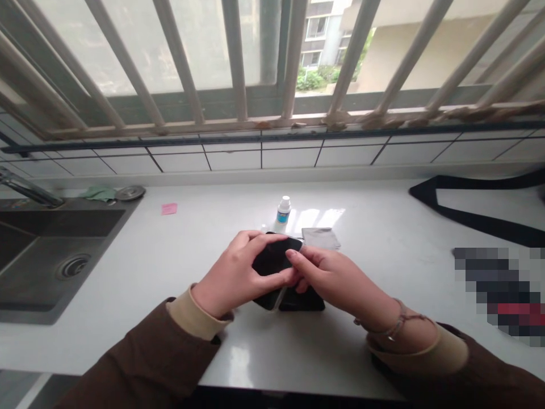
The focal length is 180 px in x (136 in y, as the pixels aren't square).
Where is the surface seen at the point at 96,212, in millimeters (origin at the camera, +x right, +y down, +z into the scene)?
(-546, 33, 485)

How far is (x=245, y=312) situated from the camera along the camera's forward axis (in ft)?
0.955

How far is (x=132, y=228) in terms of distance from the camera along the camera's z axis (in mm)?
558

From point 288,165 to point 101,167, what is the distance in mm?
552

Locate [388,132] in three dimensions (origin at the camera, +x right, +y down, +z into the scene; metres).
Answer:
(0.257, -0.219, 0.466)

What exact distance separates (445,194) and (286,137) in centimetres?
41.5

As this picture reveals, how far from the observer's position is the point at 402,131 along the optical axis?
47.0cm

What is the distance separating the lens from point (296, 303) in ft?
0.977

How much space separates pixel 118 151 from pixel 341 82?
0.561m

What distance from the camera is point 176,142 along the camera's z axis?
1.400 ft

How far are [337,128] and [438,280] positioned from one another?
444mm

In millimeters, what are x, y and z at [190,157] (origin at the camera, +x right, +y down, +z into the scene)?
(-229, -175, 475)

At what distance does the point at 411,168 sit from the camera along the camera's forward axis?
1.852 ft

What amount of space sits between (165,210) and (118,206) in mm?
156

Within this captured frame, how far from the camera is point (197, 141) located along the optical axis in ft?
1.414

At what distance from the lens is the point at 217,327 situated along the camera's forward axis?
0.720ft

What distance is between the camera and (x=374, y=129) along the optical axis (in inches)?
17.78
